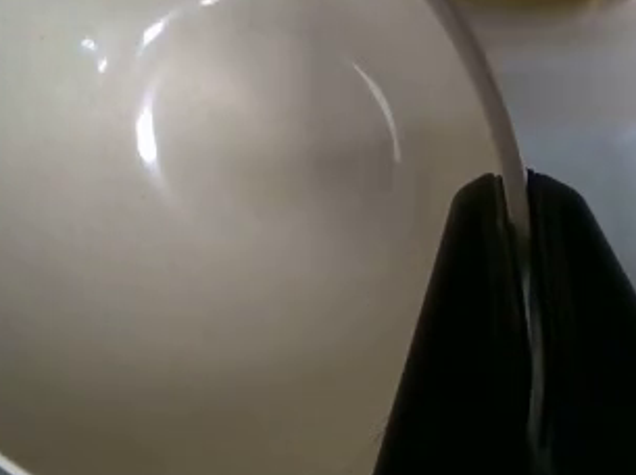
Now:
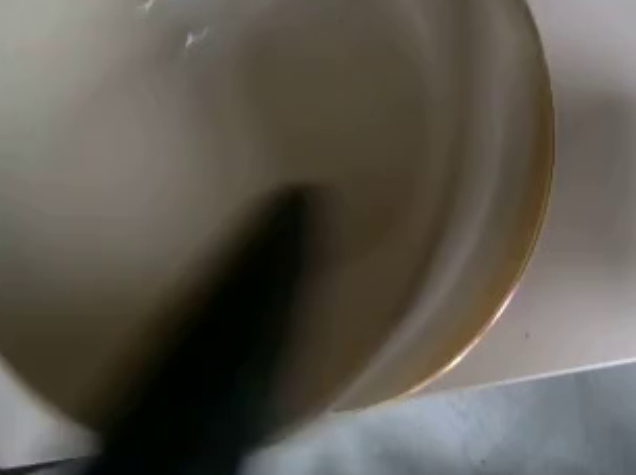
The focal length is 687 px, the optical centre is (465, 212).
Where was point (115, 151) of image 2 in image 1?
out of view
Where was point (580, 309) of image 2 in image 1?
out of view
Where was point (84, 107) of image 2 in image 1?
out of view
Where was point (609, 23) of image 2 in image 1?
out of view
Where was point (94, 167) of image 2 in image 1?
out of view
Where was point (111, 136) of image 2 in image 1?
out of view
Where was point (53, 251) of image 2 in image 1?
out of view
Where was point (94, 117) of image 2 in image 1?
out of view
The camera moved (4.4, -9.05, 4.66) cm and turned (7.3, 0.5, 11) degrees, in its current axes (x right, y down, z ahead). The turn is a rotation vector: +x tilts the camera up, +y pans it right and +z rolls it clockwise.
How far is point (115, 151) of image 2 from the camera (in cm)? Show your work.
Same point in image 1: out of view, so can't triangulate
Depth ≈ 16.5 cm
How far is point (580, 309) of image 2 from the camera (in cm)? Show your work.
Same point in image 1: out of view, so can't triangulate
Depth ≈ 19.5 cm
